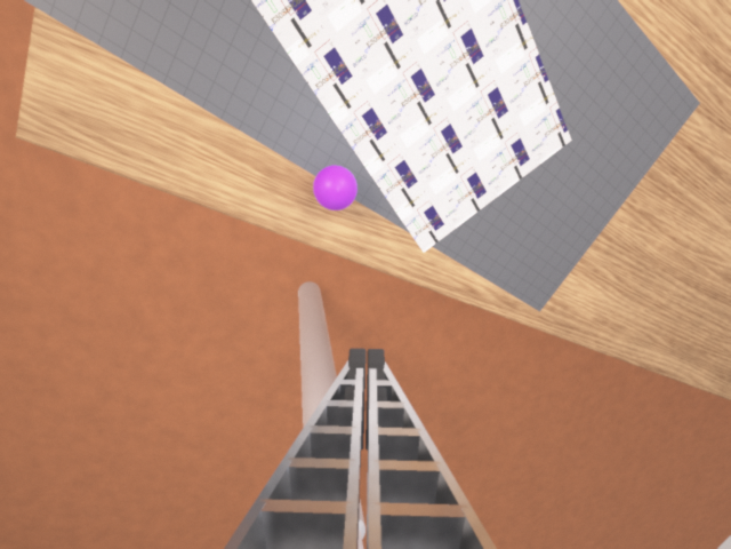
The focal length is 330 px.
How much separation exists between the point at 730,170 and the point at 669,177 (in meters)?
0.096

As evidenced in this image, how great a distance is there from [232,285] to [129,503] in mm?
1215

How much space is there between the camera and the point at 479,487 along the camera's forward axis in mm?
2046

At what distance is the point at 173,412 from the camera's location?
4.748 ft

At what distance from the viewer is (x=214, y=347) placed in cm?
138.0

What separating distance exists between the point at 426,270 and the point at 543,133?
199mm

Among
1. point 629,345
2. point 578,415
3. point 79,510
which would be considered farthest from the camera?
point 578,415

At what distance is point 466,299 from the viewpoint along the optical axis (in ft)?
1.411

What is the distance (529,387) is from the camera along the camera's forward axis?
1.828 metres

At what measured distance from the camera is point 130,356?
132.3 centimetres

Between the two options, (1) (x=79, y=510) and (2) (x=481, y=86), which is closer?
(2) (x=481, y=86)

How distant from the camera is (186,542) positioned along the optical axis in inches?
67.94

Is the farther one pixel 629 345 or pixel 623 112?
pixel 629 345

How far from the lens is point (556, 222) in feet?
1.366

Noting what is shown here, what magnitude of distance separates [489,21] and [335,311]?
3.963 ft

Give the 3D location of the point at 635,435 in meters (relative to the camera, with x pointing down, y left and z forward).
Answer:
(1.044, -1.757, 2.178)

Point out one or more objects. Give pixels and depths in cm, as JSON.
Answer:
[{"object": "ball", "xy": [335, 188], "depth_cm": 30.7}]

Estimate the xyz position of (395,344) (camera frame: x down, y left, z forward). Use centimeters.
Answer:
(32.6, -14.1, 155.6)
